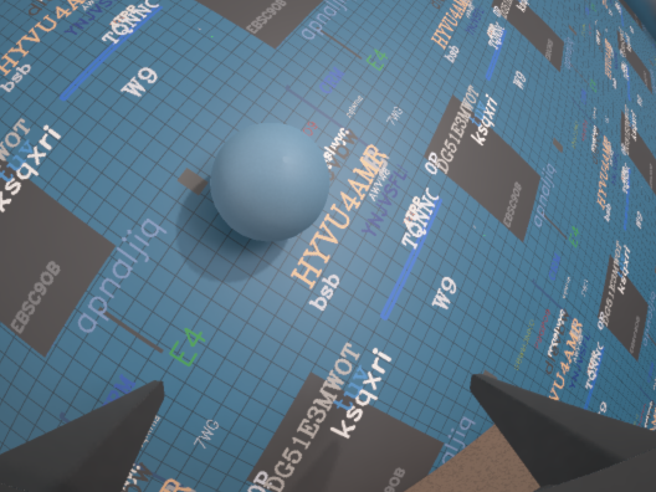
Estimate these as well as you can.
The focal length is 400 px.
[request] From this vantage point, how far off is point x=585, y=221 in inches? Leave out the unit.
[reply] 9.6
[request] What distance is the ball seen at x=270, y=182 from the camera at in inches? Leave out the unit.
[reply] 4.8
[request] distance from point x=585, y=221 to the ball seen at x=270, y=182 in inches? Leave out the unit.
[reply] 9.2
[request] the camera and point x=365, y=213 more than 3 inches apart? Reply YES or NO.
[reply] YES
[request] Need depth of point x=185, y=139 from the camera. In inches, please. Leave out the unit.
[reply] 6.1
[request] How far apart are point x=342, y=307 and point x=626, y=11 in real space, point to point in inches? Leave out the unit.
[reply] 24.6
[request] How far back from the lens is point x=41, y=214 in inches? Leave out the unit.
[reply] 5.1
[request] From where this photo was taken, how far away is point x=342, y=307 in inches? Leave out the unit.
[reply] 6.6
